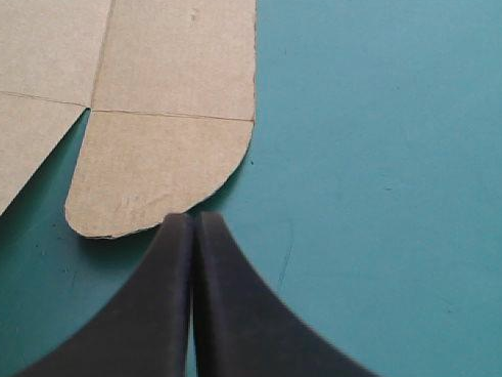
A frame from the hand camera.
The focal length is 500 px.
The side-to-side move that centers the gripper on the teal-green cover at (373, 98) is 10.4 centimetres to the right.
